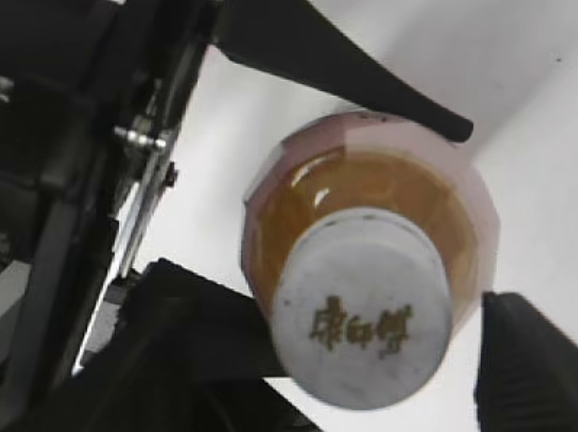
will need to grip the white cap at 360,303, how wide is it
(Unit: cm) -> 2.6 centimeters, roughly.
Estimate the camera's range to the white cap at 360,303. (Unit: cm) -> Looks like 10.4 centimeters.
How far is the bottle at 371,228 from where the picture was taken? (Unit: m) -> It's about 0.109 meters away.
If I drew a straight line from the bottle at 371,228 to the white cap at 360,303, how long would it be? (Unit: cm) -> They're about 1.2 centimeters apart.
